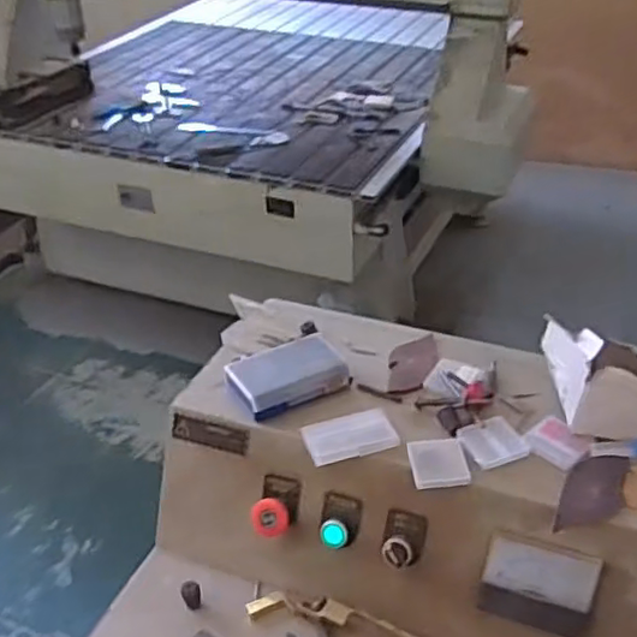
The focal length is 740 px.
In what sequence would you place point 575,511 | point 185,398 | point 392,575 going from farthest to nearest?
1. point 185,398
2. point 392,575
3. point 575,511

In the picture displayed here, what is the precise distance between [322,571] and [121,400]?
1939 mm

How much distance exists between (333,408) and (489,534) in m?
0.208

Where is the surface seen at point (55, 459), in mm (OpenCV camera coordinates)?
(-834, 461, 2313)

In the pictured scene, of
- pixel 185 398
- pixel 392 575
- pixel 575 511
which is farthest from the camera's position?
pixel 185 398

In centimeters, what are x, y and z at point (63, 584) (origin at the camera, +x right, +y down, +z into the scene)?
(-67.3, 70.6, 185.5)

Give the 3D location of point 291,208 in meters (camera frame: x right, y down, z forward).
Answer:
(-0.073, -0.283, 2.141)

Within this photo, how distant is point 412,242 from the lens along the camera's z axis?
284.3 cm

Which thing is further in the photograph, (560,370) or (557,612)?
(560,370)

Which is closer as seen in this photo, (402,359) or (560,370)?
(560,370)

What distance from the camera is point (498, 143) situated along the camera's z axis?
217.2 cm

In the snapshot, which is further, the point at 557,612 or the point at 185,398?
the point at 185,398

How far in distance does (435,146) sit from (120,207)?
982 mm

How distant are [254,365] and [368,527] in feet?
0.686

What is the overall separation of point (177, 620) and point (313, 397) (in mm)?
271

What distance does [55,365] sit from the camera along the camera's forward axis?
2.690m

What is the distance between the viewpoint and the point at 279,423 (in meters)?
0.747

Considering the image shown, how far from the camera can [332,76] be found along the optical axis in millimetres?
2804

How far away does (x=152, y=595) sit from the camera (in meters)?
0.746

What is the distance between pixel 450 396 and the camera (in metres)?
0.770

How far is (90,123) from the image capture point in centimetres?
252.0

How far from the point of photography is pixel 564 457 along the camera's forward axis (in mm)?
706

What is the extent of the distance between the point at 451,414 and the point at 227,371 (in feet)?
0.774
